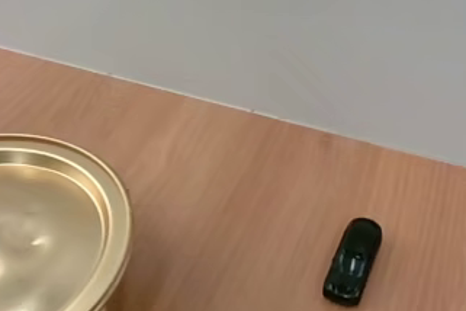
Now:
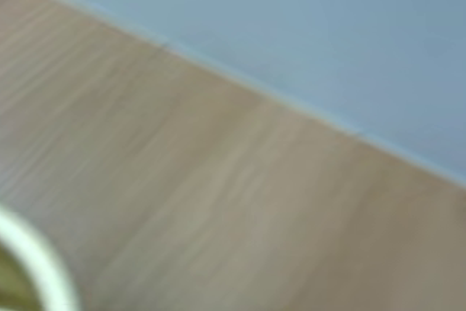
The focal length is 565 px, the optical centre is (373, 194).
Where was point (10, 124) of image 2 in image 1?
[11, 131]
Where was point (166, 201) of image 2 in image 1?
[134, 161]
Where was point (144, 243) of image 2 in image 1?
[125, 184]
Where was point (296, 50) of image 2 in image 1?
[206, 60]
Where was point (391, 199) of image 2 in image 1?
[277, 143]
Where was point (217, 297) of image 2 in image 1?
[180, 205]
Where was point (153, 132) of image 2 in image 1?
[114, 125]
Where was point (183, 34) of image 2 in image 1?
[124, 63]
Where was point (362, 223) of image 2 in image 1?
[262, 157]
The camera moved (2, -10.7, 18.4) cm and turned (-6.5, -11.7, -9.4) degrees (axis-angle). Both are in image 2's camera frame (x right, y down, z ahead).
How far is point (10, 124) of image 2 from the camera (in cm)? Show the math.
Same point in image 1: (11, 131)
Lens distortion: too large to triangulate
Estimated depth ≈ 31.3 cm
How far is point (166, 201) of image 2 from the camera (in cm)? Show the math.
Same point in image 1: (134, 161)
Lens distortion: small
Without the rotation = (134, 161) rotated by (6.5, 11.7, 9.4) degrees = (271, 72)
Disparity in y = 72 − 201 = -129 px
Pixels from centre = 72 − 194 = -122 px
Depth = (focal length × move down − pixels from centre × move ahead) ÷ disparity = (565 × (-10.7) − (-122) × 18.4) ÷ (-129) = (-6045.5 − (-2244.8)) ÷ (-129) = -3800.7 ÷ (-129) = 29.5 cm
